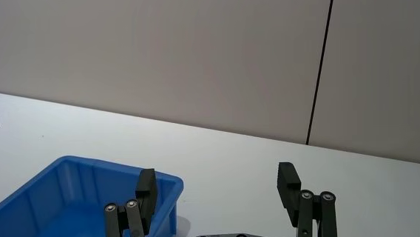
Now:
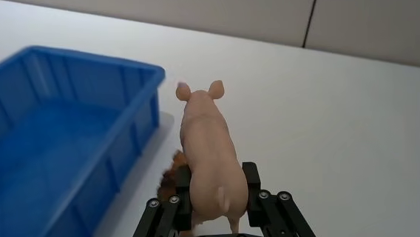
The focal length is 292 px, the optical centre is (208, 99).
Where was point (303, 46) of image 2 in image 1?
[307, 142]
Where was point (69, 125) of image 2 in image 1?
[92, 231]
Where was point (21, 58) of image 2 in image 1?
[55, 168]
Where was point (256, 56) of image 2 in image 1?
[263, 154]
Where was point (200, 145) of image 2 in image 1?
out of view
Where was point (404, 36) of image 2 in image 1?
[398, 134]
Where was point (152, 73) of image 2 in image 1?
[172, 185]
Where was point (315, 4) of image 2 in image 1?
[314, 105]
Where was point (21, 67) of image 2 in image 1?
[55, 176]
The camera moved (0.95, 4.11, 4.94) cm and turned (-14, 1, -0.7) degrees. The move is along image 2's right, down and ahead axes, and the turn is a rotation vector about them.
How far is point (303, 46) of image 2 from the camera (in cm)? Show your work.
Same point in image 1: (307, 142)
Lens distortion: small
Corrected for the turn = (307, 142) rotated by (14, -1, 0.7) degrees = (301, 71)
Shift in y = 71 − 46 = 25 px
Pixels from centre = 71 − 99 = -28 px
Depth = (focal length × move down − pixels from centre × move ahead) / shift = (292 × 4.11 − (-28) × 4.94) / 25 = (1200.12 − (-138.32)) / 25 = 1338.44 / 25 = 53.5 cm
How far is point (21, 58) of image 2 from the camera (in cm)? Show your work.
Same point in image 1: (55, 168)
Lens distortion: small
Corrected for the turn = (55, 168) rotated by (14, -1, 0.7) degrees = (52, 94)
Shift in y = 94 − 58 = 36 px
Pixels from centre = 94 − 99 = -5 px
Depth = (focal length × move down − pixels from centre × move ahead) / shift = (292 × 4.11 − (-5) × 4.94) / 36 = (1200.12 − (-24.7)) / 36 = 1224.82 / 36 = 34.0 cm
